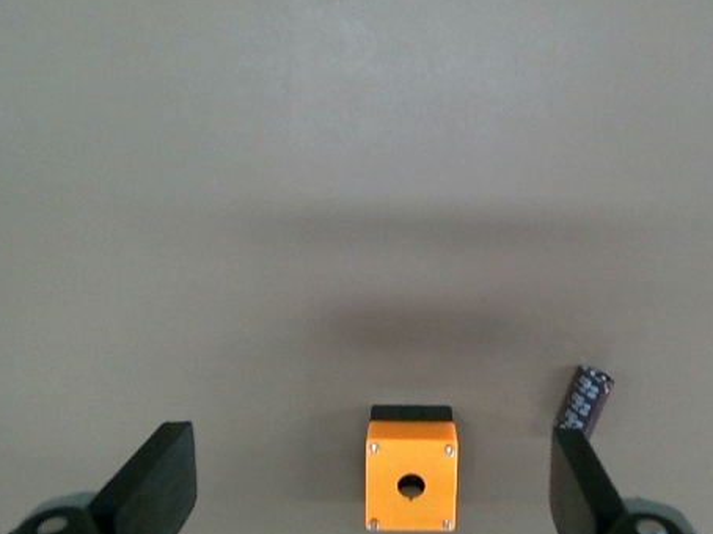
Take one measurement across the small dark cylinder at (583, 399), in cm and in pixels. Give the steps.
Actual size ≈ 3.2 cm
Edges: (565, 392), (602, 407)
Apparent size = √((602 − 565)² + (407 − 392)²) = 40 px
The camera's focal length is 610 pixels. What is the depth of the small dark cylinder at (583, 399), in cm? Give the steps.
Distance = focal length × actual size ÷ apparent size = 610 × 3.2 ÷ 40 = 48.8 cm
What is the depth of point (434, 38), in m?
0.484
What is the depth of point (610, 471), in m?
0.545
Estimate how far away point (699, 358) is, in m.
0.530
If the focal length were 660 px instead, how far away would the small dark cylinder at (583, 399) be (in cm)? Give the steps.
Distance = focal length × actual size ÷ apparent size = 660 × 3.2 ÷ 40 = 52.8 cm
